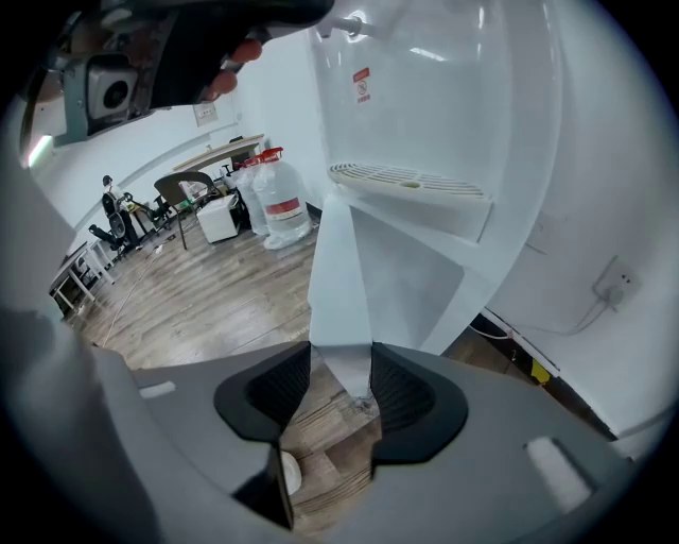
Q1. Of point <422, 391> and point <225, 176>, which sits deeper in the scene?
A1. point <225, 176>

Q2. Which is nearer to us in this shot, point <480, 354> or point <270, 321>?
A2. point <480, 354>

Q3. What distance separates point <229, 141> from the camera? No need to be exact.
A3. 95 in

Q4. How far apart are point <229, 141> and point <225, 176> in real space, point to point? No need to be exact.
A4. 30 in

Q5. Please compute the straight-line distance between point <270, 321> and point <343, 118>. No need to be exact.
A5. 24 in

Q6. Looking at this photo, what's the depth of point <343, 118>? No need to be exact.
A6. 7 in

Q7. So is point <248, 241> further from the camera than 80 in, would you say?
A7. nope

Q8. Measure point <248, 241> to point <480, 354>, straight line. No need to be exact.
A8. 52 in

